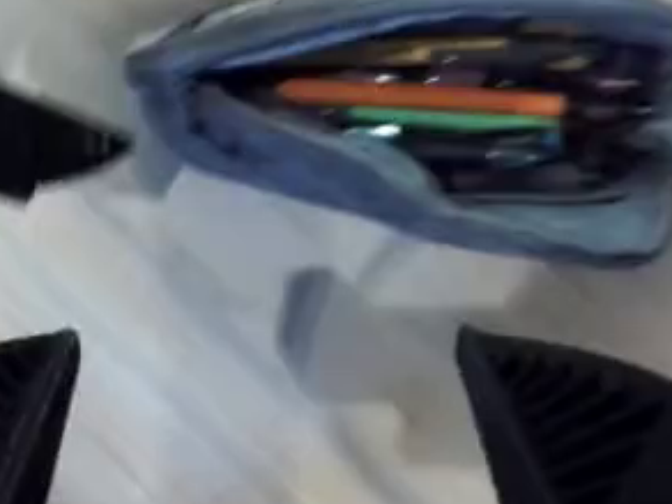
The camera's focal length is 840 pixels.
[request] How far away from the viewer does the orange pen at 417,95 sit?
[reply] roughly 341 mm
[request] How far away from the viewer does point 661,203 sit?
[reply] roughly 325 mm
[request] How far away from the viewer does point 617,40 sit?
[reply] roughly 329 mm
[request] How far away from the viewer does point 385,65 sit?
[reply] roughly 344 mm
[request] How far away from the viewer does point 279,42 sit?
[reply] roughly 311 mm
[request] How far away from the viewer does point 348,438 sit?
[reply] roughly 410 mm
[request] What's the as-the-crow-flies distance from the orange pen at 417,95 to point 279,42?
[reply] roughly 62 mm
